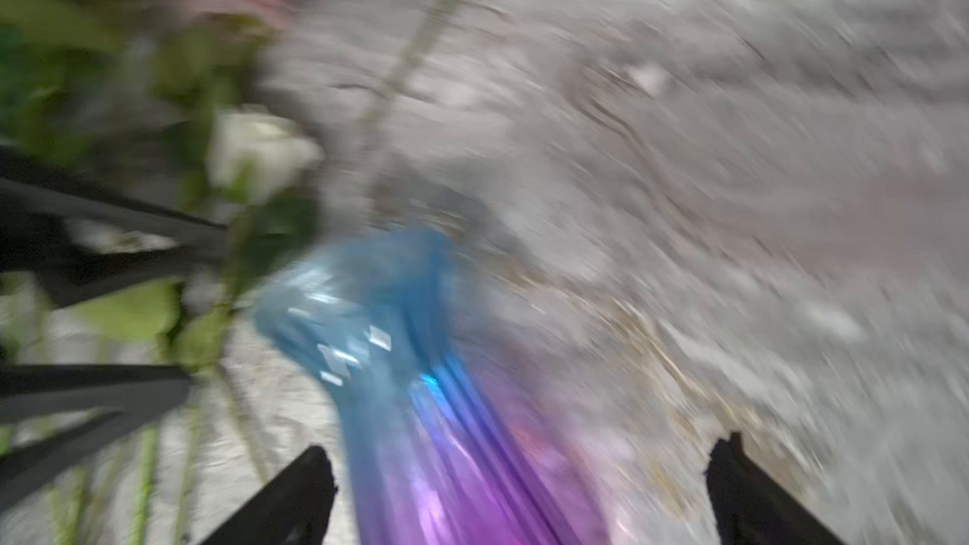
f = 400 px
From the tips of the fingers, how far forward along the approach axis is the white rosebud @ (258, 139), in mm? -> 176 mm
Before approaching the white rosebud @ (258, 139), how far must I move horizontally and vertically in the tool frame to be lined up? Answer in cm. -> Left: 15.2 cm, then up: 3.1 cm
